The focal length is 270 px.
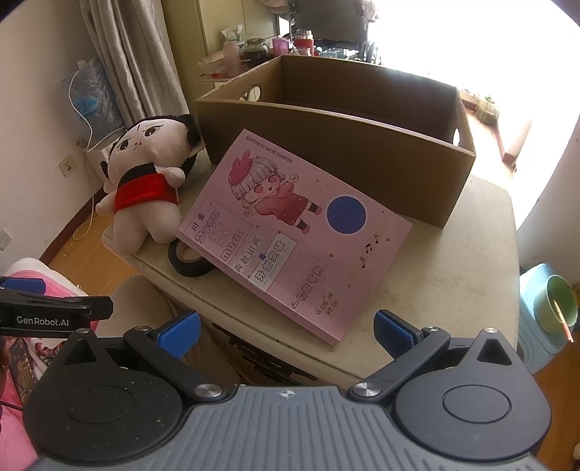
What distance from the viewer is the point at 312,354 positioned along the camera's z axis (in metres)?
0.229

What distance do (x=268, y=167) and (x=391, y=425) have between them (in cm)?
22.3

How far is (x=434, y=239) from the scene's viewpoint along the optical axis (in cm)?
29.0

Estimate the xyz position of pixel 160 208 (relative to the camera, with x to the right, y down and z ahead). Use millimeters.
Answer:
(-152, -47, 277)

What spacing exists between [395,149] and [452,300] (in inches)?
6.61

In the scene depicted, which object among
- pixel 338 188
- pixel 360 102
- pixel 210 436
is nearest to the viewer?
pixel 210 436

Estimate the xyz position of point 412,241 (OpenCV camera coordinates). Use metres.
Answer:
(0.134, -0.009, 0.287)

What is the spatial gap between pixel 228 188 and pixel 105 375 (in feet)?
0.683

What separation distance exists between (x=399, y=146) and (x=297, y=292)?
0.572 ft

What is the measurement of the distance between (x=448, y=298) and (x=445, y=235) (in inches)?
3.37

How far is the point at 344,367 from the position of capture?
0.221m

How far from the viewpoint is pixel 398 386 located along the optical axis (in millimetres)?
61

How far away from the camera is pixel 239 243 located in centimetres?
24.2

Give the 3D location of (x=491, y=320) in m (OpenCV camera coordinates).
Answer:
(0.214, 0.078, 0.228)

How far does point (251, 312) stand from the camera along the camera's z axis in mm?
252

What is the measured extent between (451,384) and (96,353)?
0.331ft

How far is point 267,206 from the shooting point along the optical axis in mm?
237

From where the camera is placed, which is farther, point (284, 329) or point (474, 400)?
point (284, 329)

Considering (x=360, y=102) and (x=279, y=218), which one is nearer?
(x=279, y=218)

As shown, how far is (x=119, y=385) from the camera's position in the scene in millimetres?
51

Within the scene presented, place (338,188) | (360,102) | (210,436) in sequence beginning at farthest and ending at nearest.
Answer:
(360,102) → (338,188) → (210,436)

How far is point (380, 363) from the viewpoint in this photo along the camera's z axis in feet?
0.722
